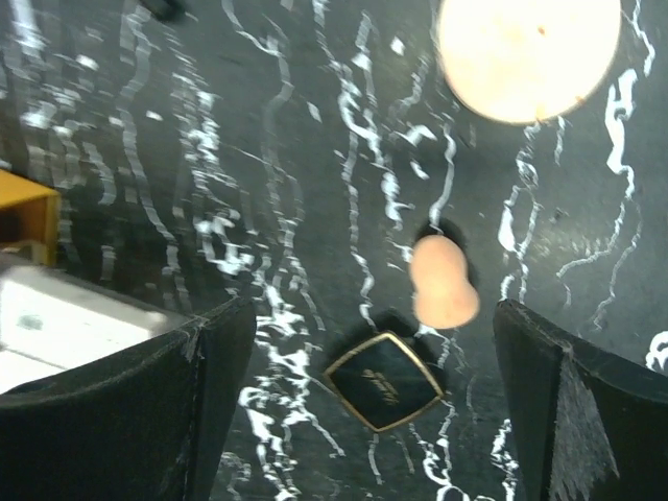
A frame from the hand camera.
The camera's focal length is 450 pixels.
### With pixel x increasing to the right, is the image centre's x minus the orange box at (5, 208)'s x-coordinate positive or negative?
positive

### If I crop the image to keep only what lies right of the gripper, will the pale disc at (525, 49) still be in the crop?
yes

